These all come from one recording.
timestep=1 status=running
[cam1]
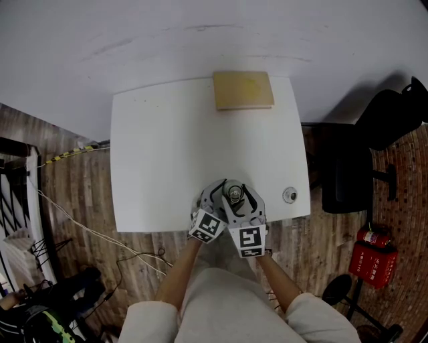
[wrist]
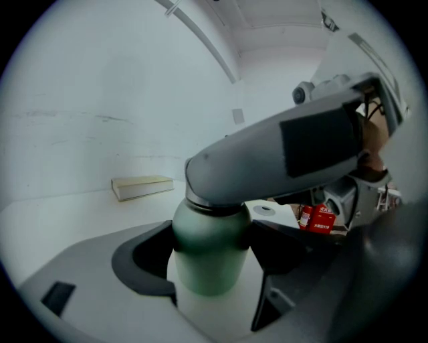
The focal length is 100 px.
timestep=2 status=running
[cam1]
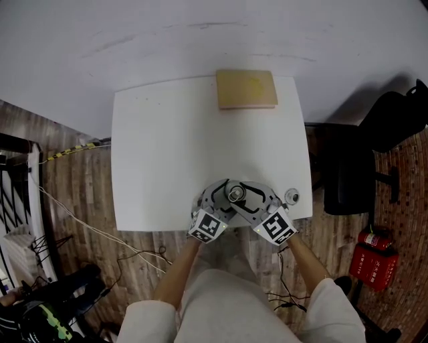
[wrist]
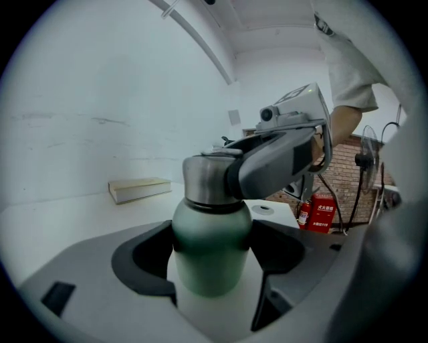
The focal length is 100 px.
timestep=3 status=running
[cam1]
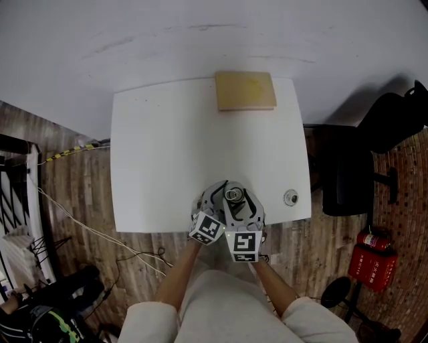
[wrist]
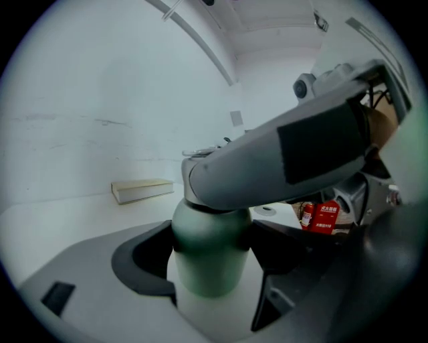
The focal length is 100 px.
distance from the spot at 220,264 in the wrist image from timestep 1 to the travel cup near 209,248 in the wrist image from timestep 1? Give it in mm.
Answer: 27 millimeters.
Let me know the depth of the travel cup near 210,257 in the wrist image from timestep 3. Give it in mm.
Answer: 79 millimeters.
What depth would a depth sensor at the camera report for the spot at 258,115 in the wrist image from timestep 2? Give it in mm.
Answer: 1340 millimeters.
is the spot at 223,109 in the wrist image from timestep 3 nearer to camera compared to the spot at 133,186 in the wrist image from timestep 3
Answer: No.
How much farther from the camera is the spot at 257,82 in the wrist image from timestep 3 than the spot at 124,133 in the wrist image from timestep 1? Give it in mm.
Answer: 960 millimeters.
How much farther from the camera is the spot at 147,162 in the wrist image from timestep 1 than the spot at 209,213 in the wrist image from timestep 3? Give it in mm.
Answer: 365 millimeters.
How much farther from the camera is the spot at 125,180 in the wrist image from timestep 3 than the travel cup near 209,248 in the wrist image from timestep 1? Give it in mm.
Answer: 280 millimeters.
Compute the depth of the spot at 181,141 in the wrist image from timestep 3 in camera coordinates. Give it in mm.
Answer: 637 millimeters.
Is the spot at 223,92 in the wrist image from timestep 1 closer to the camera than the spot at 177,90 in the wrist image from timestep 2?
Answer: No.
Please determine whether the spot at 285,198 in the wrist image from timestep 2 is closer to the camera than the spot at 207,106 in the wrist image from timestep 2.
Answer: No.
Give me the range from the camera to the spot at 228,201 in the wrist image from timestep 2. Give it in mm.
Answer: 83 millimeters.
